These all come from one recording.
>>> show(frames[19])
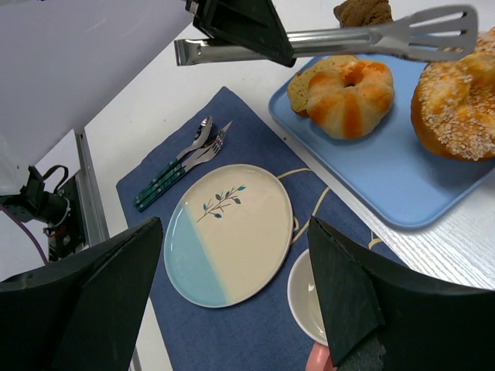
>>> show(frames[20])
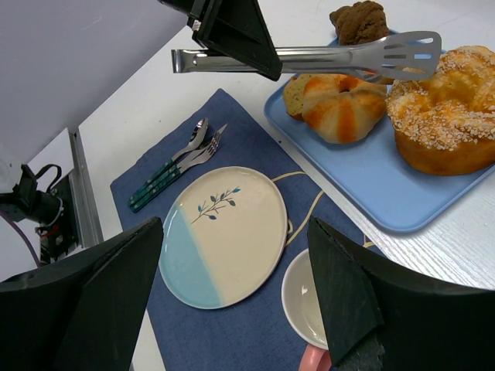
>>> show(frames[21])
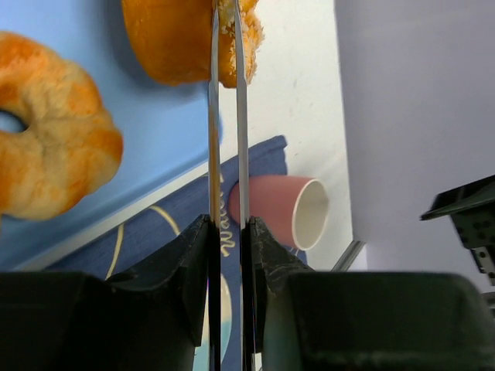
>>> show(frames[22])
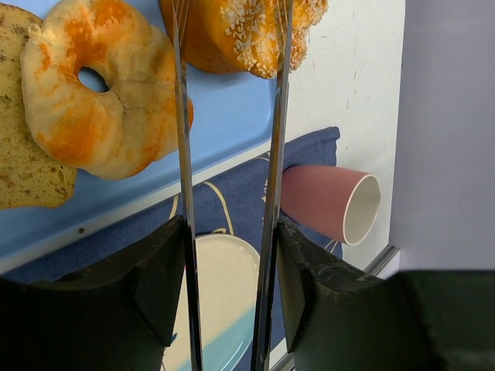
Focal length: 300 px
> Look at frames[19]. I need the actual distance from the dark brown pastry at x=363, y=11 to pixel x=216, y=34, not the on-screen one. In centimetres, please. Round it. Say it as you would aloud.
Twenty-six centimetres
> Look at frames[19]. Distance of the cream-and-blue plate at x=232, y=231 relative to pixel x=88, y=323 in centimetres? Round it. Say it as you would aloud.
Thirty-five centimetres
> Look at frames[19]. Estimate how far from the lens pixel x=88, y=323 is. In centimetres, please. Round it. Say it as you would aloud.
Eight centimetres
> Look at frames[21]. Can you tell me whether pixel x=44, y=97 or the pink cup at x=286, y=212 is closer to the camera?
Pixel x=44, y=97
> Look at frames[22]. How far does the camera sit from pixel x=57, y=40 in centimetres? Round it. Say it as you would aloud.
Sixteen centimetres
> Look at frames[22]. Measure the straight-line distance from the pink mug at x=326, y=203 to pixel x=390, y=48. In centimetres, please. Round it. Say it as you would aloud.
Thirty-four centimetres
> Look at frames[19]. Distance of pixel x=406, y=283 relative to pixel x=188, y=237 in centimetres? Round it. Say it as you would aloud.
Forty-one centimetres
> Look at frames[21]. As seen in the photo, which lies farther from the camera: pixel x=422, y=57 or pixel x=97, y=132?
Pixel x=422, y=57
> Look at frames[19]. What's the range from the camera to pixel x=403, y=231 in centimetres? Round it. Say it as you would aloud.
Thirty-two centimetres
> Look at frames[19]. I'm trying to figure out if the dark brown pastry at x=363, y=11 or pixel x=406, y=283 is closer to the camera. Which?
Pixel x=406, y=283
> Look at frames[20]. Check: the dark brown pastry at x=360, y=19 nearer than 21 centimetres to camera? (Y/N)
N
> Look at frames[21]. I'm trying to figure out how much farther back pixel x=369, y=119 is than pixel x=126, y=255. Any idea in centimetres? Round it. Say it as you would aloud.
Thirty-five centimetres
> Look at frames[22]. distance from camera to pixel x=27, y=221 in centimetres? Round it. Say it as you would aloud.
Twenty centimetres
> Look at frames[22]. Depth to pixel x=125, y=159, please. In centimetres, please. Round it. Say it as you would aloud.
Nineteen centimetres
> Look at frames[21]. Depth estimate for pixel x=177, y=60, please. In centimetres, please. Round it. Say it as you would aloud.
Twenty-one centimetres
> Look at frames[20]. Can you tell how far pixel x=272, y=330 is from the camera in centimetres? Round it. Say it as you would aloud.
Thirty-four centimetres
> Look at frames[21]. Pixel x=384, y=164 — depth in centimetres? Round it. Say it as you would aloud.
Sixty-six centimetres
